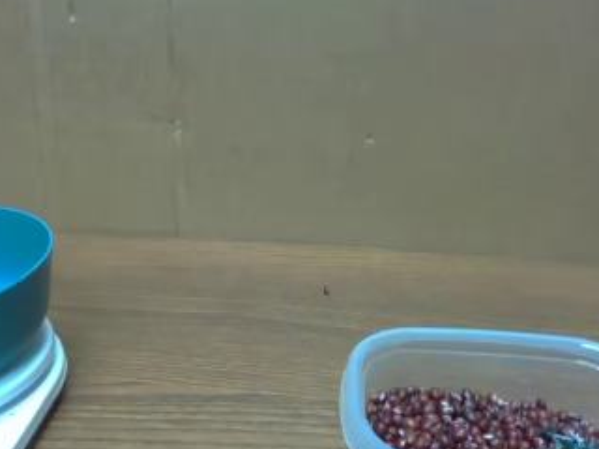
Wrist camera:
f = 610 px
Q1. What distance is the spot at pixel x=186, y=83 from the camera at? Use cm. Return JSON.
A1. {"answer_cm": 58.8}

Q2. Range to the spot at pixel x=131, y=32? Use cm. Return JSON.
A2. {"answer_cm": 57.6}

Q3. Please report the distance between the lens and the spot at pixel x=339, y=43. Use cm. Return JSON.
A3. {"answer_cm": 56.6}

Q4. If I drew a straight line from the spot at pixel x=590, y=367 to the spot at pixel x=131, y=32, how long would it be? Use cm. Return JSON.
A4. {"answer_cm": 47.4}

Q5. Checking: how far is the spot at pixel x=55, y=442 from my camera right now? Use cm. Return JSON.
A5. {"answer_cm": 34.7}

